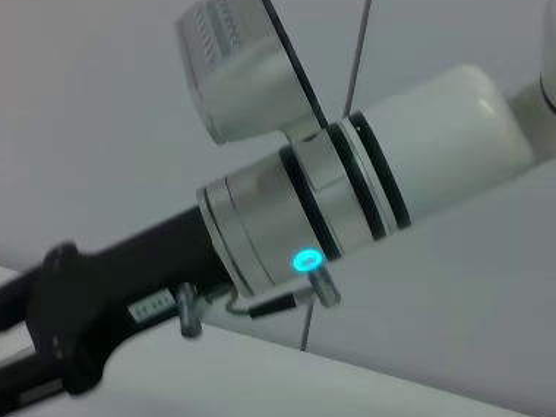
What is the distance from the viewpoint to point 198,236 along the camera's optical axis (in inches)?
17.59

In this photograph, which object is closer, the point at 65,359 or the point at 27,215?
the point at 65,359

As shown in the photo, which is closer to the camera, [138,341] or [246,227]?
[246,227]

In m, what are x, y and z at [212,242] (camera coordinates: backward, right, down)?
(-0.439, -0.032, 0.017)

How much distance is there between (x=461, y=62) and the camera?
784mm

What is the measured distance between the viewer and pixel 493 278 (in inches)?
31.42

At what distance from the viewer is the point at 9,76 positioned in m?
0.903

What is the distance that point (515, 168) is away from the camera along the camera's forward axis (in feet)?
1.395

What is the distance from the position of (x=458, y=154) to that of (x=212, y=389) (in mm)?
363

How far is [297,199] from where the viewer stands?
427mm

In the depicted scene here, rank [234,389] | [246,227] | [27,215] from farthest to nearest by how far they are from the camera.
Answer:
[27,215] → [234,389] → [246,227]

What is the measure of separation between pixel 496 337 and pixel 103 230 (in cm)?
39.4

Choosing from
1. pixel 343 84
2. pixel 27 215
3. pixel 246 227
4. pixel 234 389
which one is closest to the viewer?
pixel 246 227

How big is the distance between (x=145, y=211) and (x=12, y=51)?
211mm

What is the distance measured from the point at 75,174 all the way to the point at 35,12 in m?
0.163

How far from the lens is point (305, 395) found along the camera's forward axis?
73.4cm

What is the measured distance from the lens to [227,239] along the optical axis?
0.435 meters

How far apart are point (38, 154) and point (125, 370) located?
0.295m

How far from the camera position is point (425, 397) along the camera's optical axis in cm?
78.1

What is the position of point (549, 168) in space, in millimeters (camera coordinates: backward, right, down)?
(-773, 226, -32)

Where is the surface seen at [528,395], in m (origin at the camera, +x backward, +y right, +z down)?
(-0.804, 0.222, 0.167)

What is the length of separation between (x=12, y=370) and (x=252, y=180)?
0.162 meters
